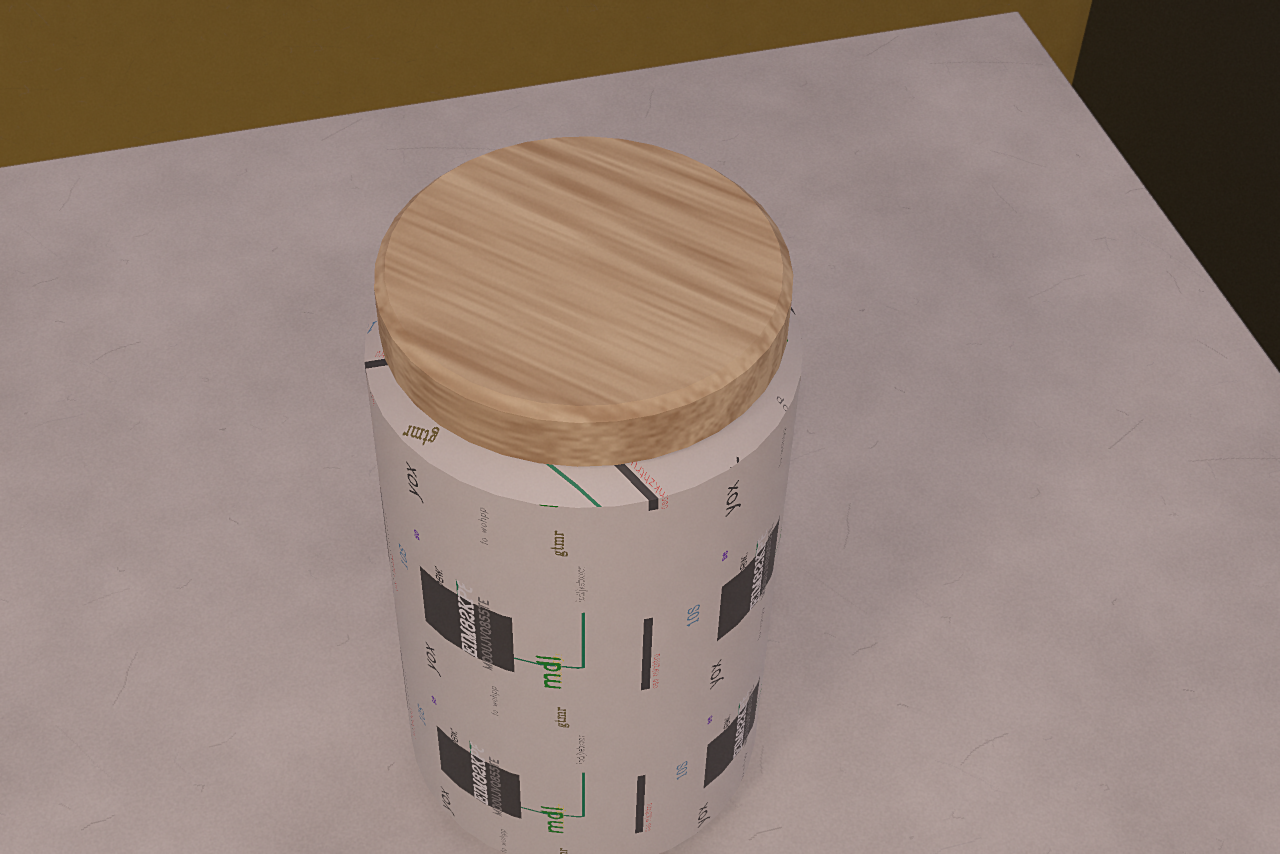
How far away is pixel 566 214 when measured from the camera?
13.22 inches

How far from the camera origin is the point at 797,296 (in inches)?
21.36

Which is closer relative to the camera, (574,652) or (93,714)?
(574,652)

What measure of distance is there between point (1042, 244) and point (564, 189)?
0.854ft

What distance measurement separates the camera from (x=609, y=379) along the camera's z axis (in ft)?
1.008

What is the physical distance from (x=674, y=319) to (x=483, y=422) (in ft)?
0.125

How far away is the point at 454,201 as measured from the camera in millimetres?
337

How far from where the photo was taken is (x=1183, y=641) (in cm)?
46.0

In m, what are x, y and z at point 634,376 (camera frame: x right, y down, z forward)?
(-0.001, -0.009, 0.308)

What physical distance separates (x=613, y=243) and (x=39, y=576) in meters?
0.213

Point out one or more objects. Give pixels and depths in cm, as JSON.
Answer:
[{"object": "jar", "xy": [583, 486], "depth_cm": 31.4}]

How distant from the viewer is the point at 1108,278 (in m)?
0.551

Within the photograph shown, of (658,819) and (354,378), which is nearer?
(658,819)

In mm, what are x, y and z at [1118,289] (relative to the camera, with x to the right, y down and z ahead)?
(144, -41, 548)

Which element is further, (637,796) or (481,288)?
(637,796)

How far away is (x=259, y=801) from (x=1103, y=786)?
7.79 inches

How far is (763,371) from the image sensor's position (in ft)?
1.047

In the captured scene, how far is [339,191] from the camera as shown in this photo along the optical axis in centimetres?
57.0
